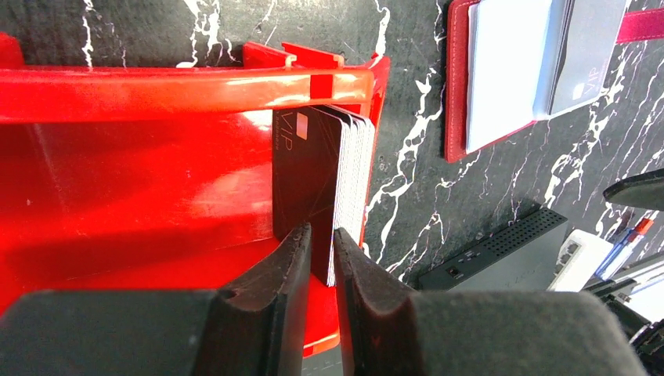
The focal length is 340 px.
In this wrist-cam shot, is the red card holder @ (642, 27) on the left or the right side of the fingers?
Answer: Right.
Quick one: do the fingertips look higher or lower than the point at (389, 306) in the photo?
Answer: Higher.
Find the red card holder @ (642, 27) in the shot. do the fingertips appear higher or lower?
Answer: Lower.
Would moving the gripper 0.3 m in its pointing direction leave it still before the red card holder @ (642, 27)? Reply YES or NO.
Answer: NO.
